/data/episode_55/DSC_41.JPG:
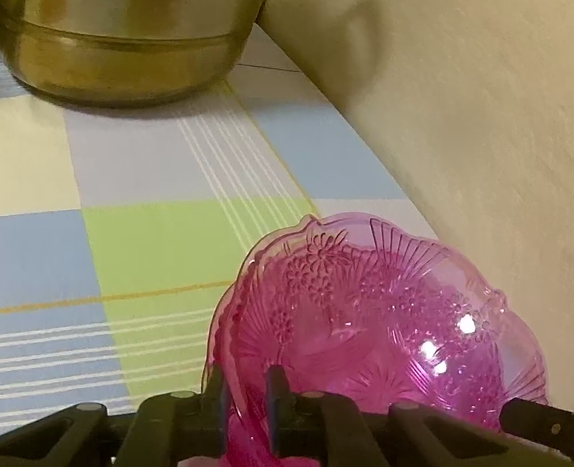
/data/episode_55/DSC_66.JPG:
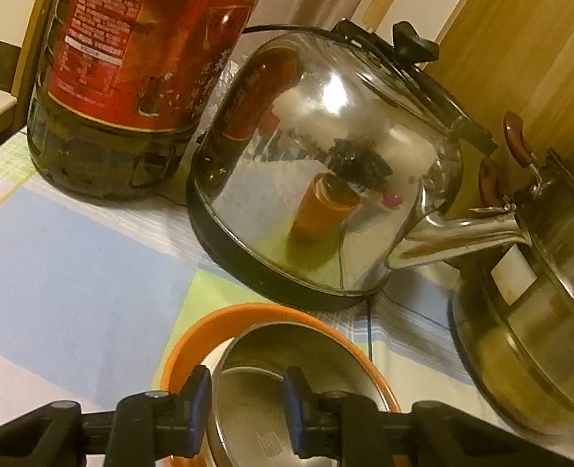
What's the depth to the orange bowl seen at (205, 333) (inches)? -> 8.2 in
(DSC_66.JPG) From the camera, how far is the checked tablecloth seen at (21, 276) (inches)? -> 10.2 in
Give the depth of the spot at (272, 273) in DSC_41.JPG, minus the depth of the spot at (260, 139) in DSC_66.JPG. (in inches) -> -4.7 in
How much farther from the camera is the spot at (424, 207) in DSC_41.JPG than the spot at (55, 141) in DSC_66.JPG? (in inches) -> 3.8 in
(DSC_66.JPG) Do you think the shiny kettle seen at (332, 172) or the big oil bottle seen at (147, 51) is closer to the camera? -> the big oil bottle
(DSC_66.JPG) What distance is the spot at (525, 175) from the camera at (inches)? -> 16.7 in
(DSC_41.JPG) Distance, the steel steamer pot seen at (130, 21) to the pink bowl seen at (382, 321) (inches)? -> 10.5 in
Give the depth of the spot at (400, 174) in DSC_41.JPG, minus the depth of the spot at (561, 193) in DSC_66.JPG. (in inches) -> 3.3 in
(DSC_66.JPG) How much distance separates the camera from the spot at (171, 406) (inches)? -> 3.9 in
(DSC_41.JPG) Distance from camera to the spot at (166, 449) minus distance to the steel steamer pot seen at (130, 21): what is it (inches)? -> -7.9 in
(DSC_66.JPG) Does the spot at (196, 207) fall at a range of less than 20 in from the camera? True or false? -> true
